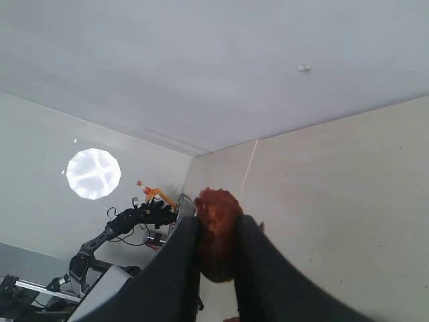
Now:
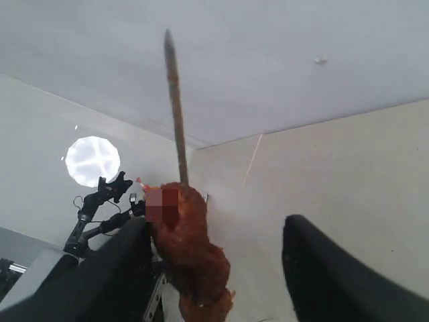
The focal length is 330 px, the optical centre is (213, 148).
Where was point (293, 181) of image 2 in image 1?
[289, 184]
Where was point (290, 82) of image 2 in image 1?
[279, 89]
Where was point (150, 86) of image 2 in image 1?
[146, 98]
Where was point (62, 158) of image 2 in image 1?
[63, 172]
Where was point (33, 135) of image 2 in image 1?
[34, 150]
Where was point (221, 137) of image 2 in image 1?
[218, 143]
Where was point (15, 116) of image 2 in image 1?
[15, 133]
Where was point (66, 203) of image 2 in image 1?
[68, 216]
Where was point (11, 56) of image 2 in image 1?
[8, 74]
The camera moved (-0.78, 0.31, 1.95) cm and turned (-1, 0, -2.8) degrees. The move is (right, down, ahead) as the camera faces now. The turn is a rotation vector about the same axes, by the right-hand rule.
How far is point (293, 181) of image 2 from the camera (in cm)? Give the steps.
Match in image 1: (289, 184)
Lens distortion: small
With the camera's turn undone = (289, 184) rotated by (1, 0, 2.8) degrees = (287, 182)
Disparity in x = 287 - 293 = -6 px, too small to triangulate
Depth by eye ≈ 62.3 cm
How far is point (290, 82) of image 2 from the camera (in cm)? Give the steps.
Match in image 1: (279, 89)
Lens distortion: small
With the camera's turn undone = (279, 89) rotated by (1, 0, 2.8) degrees = (282, 86)
Disparity in x = 282 - 290 = -8 px, too small to triangulate
Depth by eye ≈ 49.7 cm
